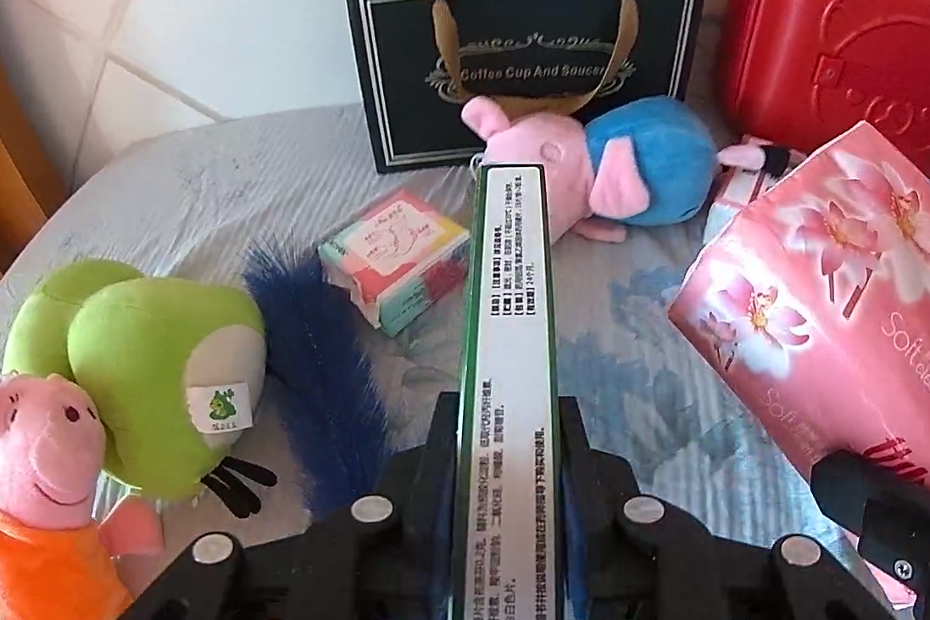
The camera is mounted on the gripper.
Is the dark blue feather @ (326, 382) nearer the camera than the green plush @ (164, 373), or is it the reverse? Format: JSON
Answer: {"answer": "green plush"}
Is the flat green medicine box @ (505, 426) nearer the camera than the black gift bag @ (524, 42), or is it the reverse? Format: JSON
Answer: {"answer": "flat green medicine box"}
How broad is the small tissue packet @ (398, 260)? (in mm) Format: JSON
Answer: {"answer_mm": 84}
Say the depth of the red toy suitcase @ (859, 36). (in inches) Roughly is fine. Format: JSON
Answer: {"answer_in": 13}
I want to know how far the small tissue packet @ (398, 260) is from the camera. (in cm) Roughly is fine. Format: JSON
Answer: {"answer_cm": 32}
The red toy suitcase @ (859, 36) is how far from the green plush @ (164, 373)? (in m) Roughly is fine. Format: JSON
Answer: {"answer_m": 0.54}
